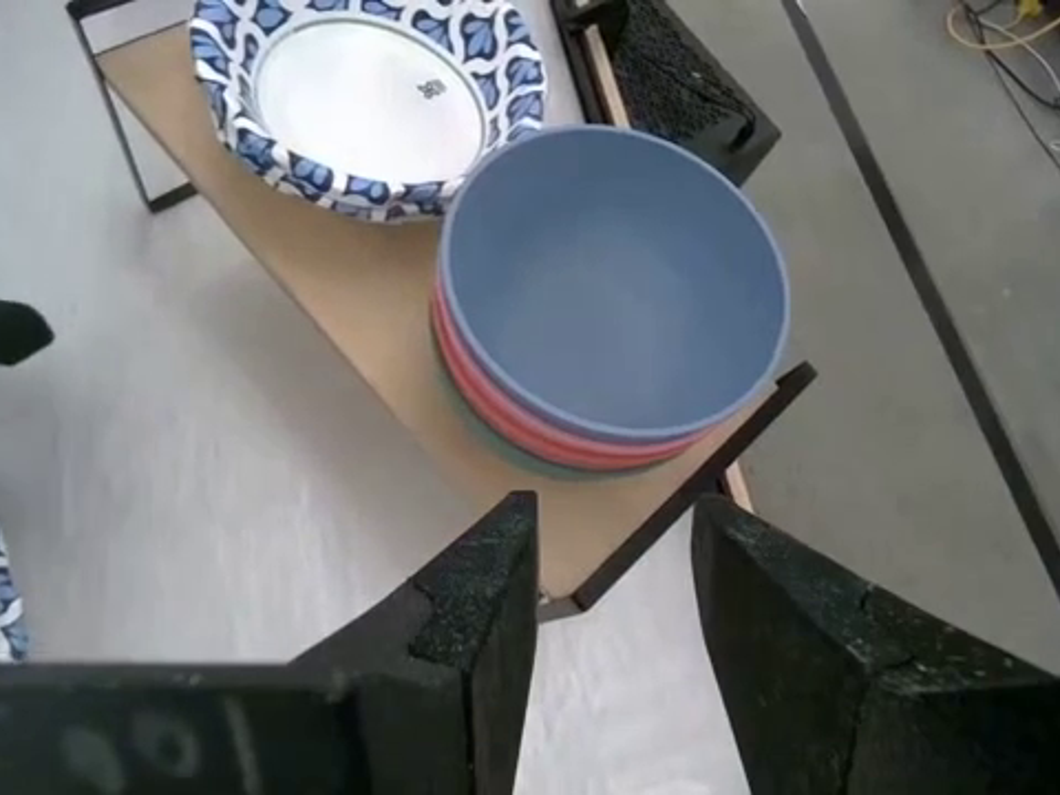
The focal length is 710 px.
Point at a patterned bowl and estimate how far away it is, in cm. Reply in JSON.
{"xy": [369, 91], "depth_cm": 41.9}
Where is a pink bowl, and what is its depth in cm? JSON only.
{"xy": [584, 453], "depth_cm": 29.1}
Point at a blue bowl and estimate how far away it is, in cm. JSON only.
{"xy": [615, 279], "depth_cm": 34.8}
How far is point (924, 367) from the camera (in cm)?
183.5
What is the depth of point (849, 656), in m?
0.06
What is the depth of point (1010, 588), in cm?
164.8
